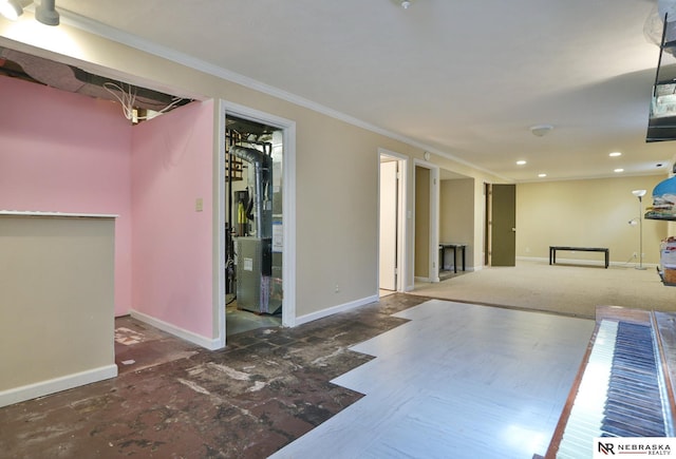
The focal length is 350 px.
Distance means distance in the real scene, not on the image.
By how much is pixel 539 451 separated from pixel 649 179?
32.8 feet

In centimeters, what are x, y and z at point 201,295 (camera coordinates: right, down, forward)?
(-119, 58, 304)

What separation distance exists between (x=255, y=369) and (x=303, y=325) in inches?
44.4

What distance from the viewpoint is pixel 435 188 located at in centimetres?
626

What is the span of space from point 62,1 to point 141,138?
1.91 meters

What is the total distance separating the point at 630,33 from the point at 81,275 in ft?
12.9

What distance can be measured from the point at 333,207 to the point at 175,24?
7.62 feet

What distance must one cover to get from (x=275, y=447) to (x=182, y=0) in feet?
8.07

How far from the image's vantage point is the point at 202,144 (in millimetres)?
3018

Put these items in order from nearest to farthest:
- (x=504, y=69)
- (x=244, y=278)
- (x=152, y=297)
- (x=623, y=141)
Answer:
(x=504, y=69) < (x=152, y=297) < (x=244, y=278) < (x=623, y=141)

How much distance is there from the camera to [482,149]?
20.2 feet

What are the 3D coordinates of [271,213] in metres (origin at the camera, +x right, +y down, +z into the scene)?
(-0.77, -0.18, 4.09)

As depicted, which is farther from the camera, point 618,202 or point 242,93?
point 618,202

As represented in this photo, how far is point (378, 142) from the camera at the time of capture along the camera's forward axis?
15.8 feet

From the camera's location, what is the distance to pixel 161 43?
99.7 inches

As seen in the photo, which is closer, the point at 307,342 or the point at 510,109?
the point at 307,342

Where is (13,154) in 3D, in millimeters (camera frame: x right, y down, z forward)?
(-2927, -676, 3160)

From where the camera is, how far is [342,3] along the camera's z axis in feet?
6.64

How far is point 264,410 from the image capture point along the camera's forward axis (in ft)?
6.49

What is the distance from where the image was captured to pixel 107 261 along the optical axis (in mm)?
2387

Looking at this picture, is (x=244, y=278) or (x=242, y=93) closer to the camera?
(x=242, y=93)

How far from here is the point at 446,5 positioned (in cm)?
203

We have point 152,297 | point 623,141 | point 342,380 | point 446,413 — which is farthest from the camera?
point 623,141
